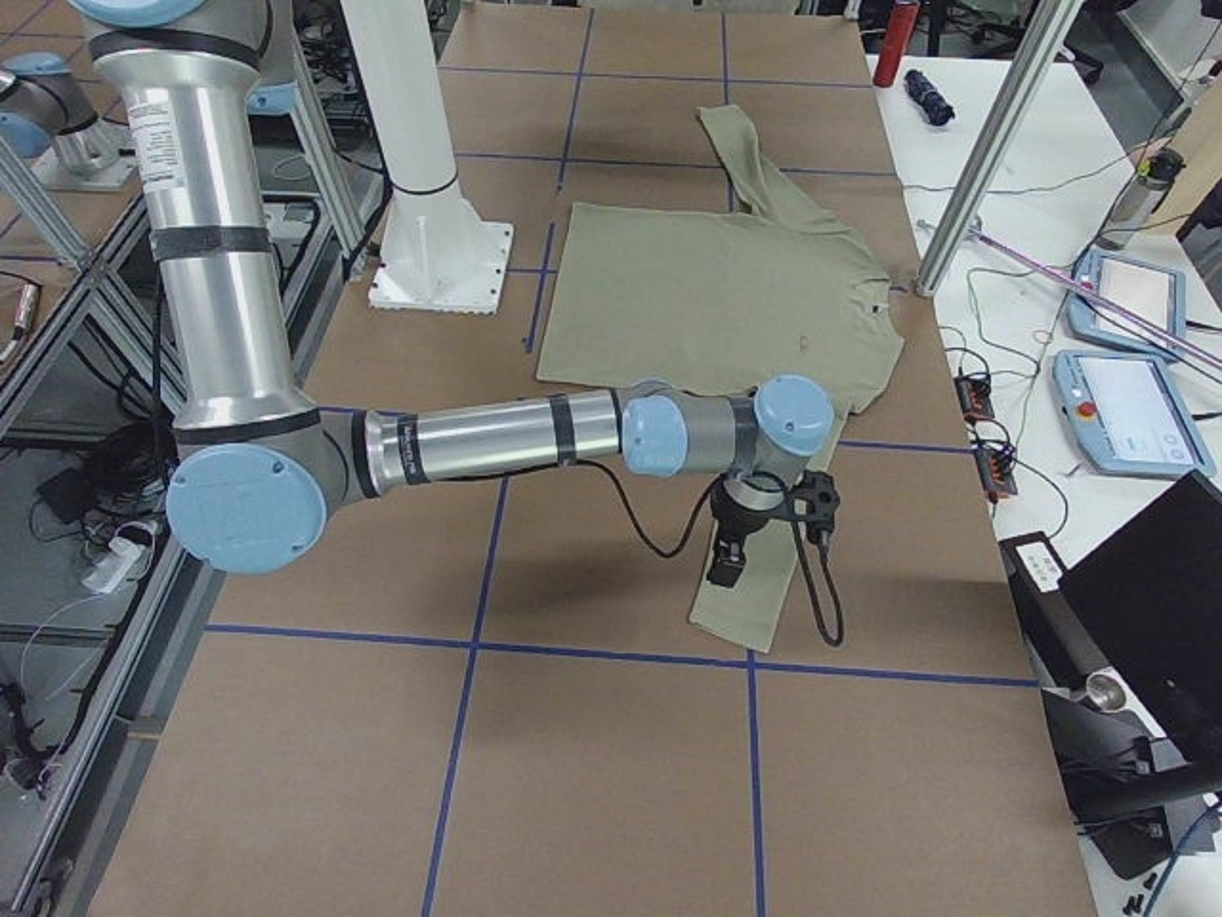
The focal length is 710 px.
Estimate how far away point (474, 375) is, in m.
1.313
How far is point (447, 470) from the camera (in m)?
0.758
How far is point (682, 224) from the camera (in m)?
1.571
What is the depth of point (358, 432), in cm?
73.1
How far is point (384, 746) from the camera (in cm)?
94.4
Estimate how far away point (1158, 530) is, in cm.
83.6
